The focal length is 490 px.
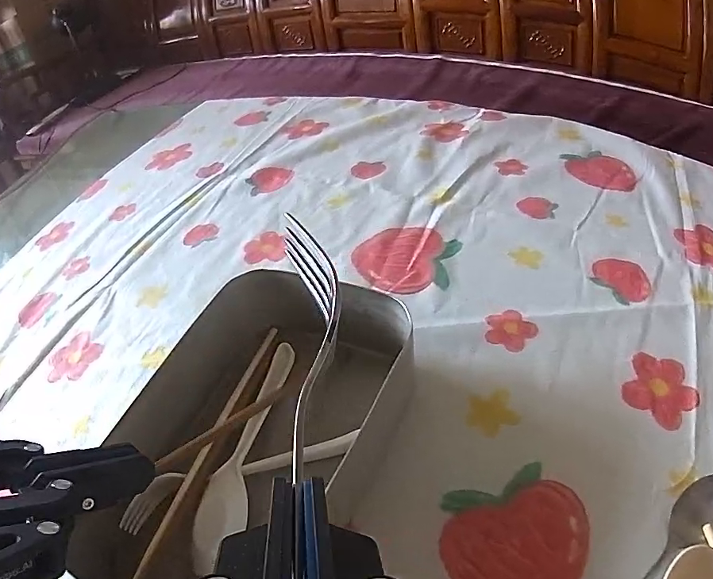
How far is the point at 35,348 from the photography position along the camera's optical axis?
361 mm

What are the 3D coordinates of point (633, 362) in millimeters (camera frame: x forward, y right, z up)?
(278, 180, -39)

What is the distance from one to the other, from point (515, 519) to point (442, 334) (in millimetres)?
130

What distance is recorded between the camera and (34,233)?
532 millimetres

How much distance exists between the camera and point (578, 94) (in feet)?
2.822

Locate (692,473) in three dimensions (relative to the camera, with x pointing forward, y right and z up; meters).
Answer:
(0.217, 0.197, -0.093)

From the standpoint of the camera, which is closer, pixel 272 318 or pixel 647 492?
pixel 647 492

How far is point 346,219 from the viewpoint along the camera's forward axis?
42.0cm

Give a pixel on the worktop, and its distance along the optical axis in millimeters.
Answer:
[577,331], 302 millimeters

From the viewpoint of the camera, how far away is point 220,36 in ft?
4.555

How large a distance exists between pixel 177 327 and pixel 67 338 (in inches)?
4.41

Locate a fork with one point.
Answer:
[330,312]

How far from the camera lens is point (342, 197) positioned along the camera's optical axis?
1.467 feet

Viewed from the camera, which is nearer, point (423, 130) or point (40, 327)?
point (40, 327)

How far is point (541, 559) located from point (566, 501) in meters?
0.035

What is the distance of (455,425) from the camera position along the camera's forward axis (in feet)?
0.864

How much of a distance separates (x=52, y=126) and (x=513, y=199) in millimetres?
1412

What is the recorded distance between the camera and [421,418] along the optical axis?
269 mm

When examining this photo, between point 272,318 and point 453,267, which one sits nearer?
point 272,318
